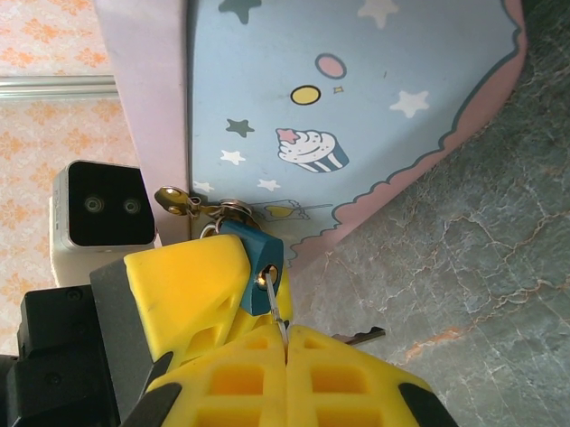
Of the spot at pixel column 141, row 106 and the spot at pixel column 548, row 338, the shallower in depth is the spot at pixel column 141, row 106.
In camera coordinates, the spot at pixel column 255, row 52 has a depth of 7 cm.
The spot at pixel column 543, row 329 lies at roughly 12 cm from the camera.
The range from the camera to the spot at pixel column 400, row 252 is 19 cm.
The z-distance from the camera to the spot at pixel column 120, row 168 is 18 cm.
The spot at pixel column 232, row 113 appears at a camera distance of 8 cm.
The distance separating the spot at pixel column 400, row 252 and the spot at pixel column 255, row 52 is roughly 15 cm.
